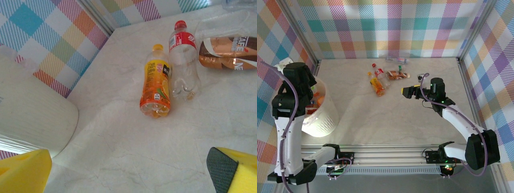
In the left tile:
When you look at this picture and think about how far things are from the camera, which would you say is nearer, the brown-label bottle seen at (228, 52) or the orange bottle seen at (156, 86)? -> The brown-label bottle.
What depth does the camera see the red-label bottle seen at (182, 60) at? -> 0.334 meters.
I need the actual distance from the brown-label bottle seen at (228, 52) to the red-label bottle seen at (182, 60), not the on-screen one. -> 0.085 meters.
How much distance separates the camera from the point at (213, 79)? -> 0.326 meters.
How far from the camera would you say the point at (127, 126) is? -> 0.400 meters.
What depth does the camera see the point at (63, 169) at? -> 0.463 meters.
